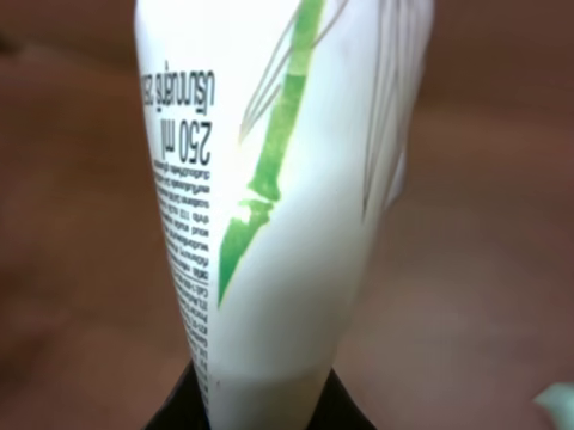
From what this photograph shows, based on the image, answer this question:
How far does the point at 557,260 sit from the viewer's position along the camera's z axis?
1.267ft

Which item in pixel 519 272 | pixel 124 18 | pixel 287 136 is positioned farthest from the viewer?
pixel 124 18

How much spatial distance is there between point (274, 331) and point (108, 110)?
60.5 cm

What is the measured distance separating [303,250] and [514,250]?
15.62 inches

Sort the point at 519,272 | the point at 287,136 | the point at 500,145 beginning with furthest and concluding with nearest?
the point at 500,145 → the point at 519,272 → the point at 287,136

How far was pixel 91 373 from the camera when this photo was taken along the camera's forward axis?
420mm

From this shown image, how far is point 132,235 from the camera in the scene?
481mm

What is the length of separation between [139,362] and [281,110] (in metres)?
0.428

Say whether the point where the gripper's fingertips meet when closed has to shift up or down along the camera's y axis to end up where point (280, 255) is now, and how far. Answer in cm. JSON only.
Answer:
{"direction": "up", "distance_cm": 2.8}

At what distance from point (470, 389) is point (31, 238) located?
551mm

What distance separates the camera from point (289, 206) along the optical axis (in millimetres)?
65

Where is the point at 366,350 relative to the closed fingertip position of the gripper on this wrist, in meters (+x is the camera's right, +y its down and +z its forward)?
(0.084, 0.097, 0.288)

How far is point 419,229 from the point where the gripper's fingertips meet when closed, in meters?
0.357

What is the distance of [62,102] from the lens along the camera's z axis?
0.604 meters

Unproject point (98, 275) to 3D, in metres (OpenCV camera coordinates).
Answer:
(-0.236, 0.076, 0.467)

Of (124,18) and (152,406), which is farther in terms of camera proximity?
(124,18)

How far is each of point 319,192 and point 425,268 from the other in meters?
0.368

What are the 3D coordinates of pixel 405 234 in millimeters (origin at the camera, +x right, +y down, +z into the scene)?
(125, 21, 421)

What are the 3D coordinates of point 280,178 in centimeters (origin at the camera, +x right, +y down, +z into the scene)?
(-0.1, -0.6, 6.4)

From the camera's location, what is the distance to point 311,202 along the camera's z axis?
66 millimetres

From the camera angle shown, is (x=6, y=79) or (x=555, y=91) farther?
(x=6, y=79)

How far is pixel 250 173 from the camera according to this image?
0.064 m

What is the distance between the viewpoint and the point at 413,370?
369 mm

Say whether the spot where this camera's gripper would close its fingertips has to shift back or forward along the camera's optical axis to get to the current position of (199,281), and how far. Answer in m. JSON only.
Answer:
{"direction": "back", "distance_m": 0.026}

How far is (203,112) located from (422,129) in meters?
0.446

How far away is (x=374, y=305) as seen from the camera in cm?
39.8
